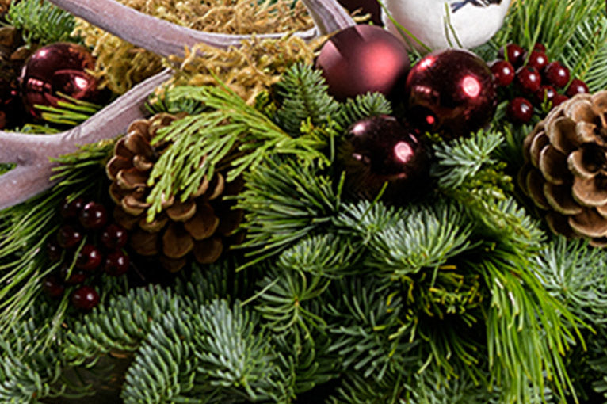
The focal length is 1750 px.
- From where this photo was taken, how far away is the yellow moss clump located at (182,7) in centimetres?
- around 69.6cm
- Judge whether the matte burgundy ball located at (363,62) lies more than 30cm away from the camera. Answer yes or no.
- yes
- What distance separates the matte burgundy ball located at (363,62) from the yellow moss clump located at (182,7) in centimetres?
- around 9.0cm
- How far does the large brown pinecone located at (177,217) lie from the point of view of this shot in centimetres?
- around 63.5cm
